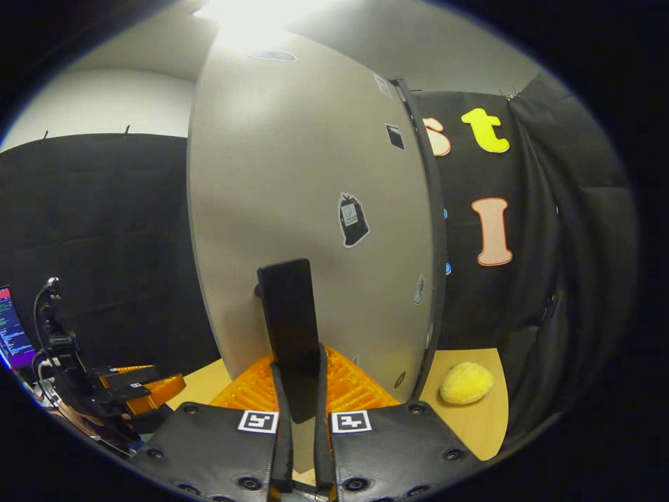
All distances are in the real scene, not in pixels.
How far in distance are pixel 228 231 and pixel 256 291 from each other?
4.1 cm

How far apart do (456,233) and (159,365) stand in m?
1.729

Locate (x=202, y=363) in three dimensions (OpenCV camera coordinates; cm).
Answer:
(-85.0, 85.7, 110.6)

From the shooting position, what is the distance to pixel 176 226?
112.8 centimetres

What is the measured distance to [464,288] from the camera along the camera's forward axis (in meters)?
0.806

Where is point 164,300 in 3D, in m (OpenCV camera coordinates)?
(-0.992, 0.336, 1.003)

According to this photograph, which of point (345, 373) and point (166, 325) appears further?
point (166, 325)

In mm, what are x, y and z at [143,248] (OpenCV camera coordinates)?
(-1095, -25, 935)

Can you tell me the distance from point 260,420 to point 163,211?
58.77 inches

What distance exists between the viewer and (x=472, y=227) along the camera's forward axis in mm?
774

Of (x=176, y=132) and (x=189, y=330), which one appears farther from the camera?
(x=176, y=132)

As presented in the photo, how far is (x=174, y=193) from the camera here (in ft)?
3.628

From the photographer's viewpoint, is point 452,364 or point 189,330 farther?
point 189,330

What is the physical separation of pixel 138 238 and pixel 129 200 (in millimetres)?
281

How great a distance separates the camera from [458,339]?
0.828 m

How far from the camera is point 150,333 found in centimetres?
85.9

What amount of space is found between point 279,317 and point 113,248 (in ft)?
4.381

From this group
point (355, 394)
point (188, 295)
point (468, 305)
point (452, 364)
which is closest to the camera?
point (355, 394)

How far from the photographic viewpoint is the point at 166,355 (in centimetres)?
90.2

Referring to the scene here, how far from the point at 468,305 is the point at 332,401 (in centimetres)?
95.5

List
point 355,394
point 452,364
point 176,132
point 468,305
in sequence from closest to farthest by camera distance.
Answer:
point 355,394
point 452,364
point 468,305
point 176,132

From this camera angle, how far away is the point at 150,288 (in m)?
0.935

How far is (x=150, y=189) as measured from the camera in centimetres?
98.4
